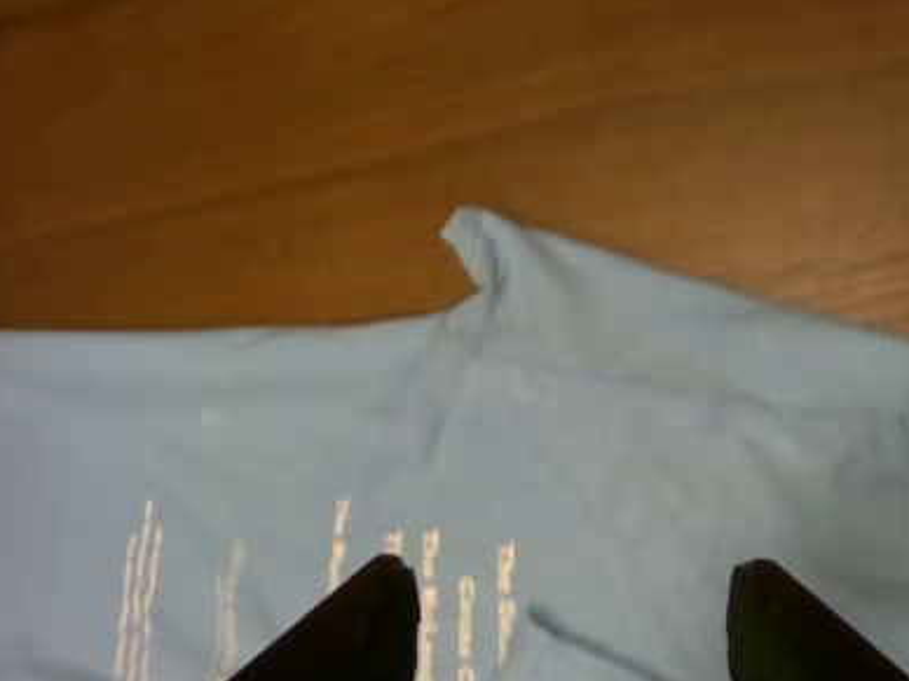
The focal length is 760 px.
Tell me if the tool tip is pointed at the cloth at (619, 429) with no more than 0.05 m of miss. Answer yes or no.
no
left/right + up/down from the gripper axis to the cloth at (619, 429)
right 0.022 m, then down 0.122 m
